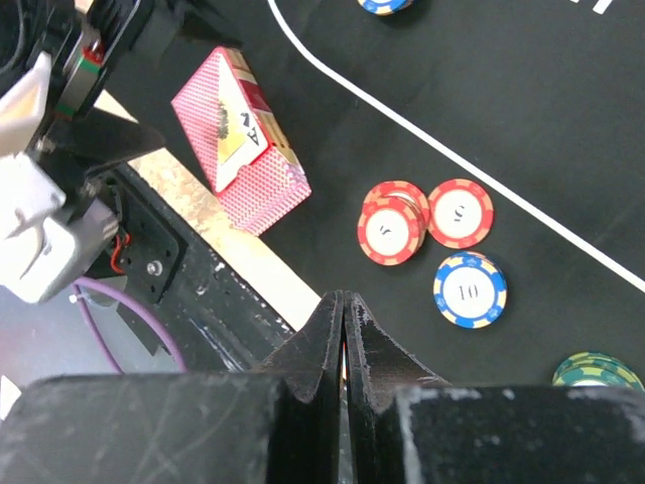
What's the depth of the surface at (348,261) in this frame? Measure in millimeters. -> 294 mm
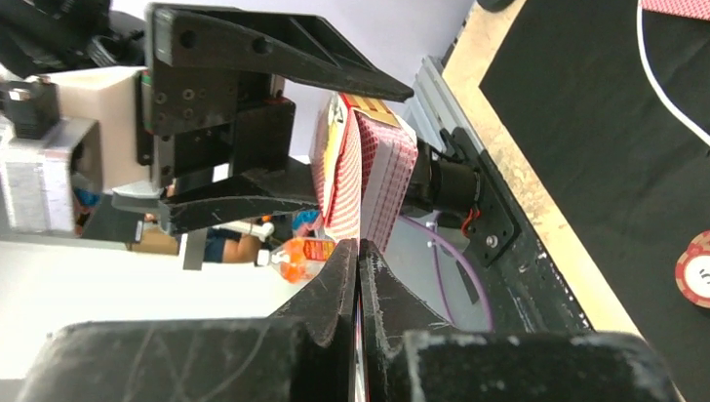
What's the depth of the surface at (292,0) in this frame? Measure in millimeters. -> 627 mm
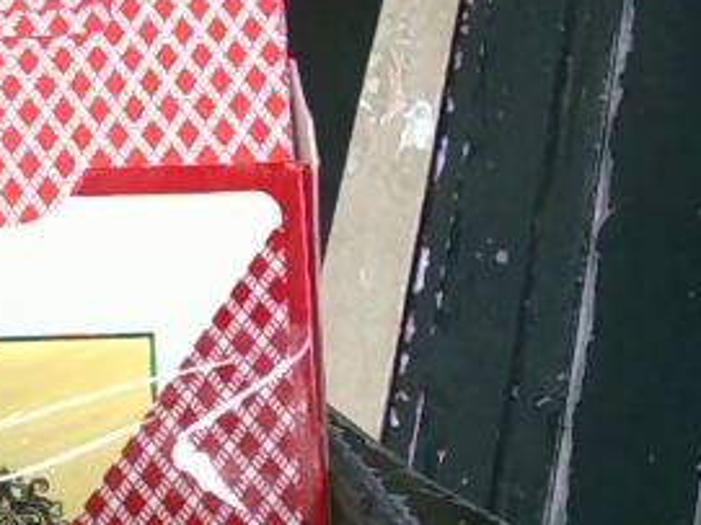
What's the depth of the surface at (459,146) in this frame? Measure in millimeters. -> 458 mm
